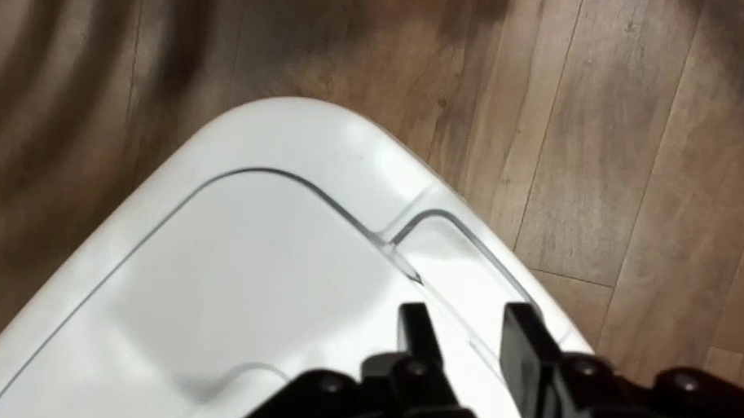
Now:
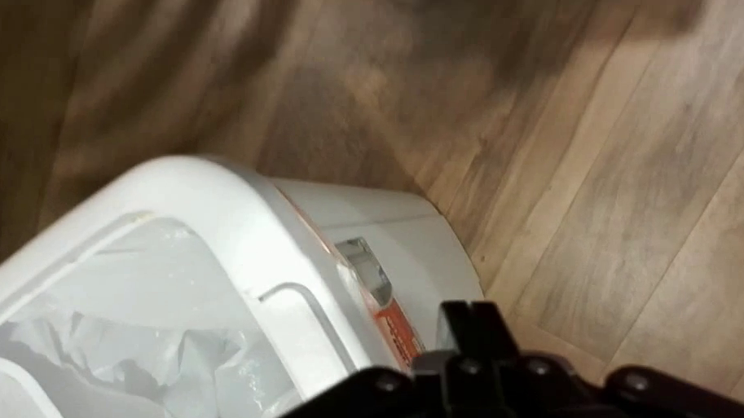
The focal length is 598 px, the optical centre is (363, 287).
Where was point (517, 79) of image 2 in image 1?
[461, 33]
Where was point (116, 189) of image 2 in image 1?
[185, 158]
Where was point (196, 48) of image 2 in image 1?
[112, 74]
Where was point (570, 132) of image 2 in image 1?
[526, 73]
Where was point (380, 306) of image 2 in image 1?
hidden
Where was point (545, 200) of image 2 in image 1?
[517, 144]
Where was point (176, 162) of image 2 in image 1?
[256, 106]
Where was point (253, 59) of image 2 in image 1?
[179, 72]
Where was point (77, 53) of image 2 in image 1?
out of view
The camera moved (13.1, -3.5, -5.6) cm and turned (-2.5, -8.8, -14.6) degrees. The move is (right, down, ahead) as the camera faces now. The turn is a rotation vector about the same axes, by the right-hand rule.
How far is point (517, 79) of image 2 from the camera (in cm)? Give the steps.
Same point in image 1: (461, 33)
Lens distortion: small
Without the rotation = (461, 33) rotated by (2.5, 8.8, 14.6) degrees = (630, 36)
Parallax in x = 630 - 517 = 113 px
Pixels from centre = 630 - 363 = 267 px
Depth = (focal length * move right - pixels from centre * move ahead) / parallax = (598 * 13.1 - 267 * (-5.6)) / 113 = (7833.8 - (-1495.2)) / 113 = 9329 / 113 = 82.6 cm
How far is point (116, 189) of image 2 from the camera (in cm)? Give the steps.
Same point in image 1: (185, 158)
Lens distortion: small
Without the rotation = (185, 158) rotated by (2.5, 8.8, 14.6) degrees = (319, 106)
Parallax in x = 319 - 116 = 203 px
Pixels from centre = 319 - 363 = -44 px
Depth = (focal length * move right - pixels from centre * move ahead) / parallax = (598 * 13.1 - (-44) * (-5.6)) / 203 = (7833.8 - 246.4) / 203 = 7587.4 / 203 = 37.4 cm
